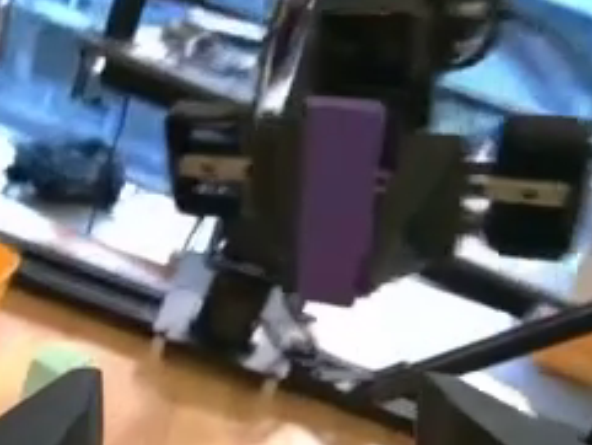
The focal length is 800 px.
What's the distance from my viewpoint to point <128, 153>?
320.1 cm
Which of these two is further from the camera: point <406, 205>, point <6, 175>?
Point <6, 175>
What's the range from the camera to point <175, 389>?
64.3 cm
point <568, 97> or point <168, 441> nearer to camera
Point <168, 441>
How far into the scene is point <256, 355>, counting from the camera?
70.0 cm
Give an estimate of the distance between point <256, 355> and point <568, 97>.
296.7 cm
